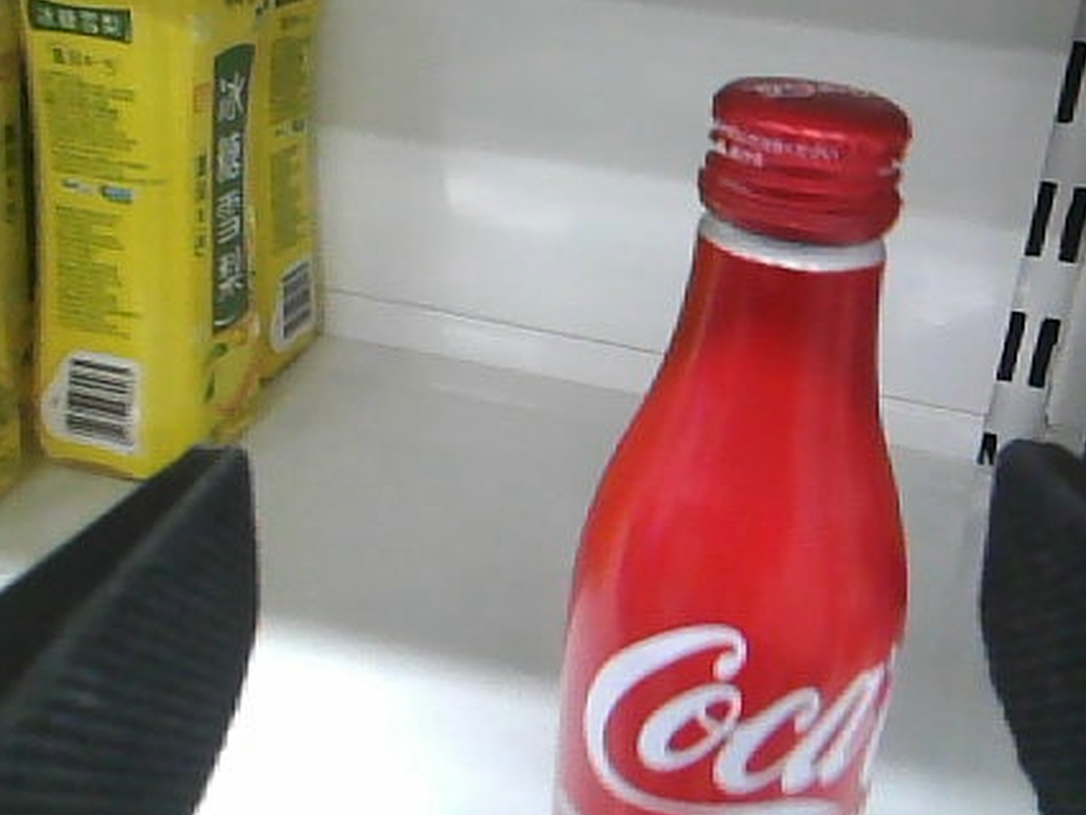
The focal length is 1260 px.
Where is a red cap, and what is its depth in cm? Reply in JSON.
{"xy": [803, 164], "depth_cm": 16.5}
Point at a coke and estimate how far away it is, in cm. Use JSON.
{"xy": [739, 573], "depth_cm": 17.4}
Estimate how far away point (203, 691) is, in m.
0.10
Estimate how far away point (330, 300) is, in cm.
51.3
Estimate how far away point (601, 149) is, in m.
0.47
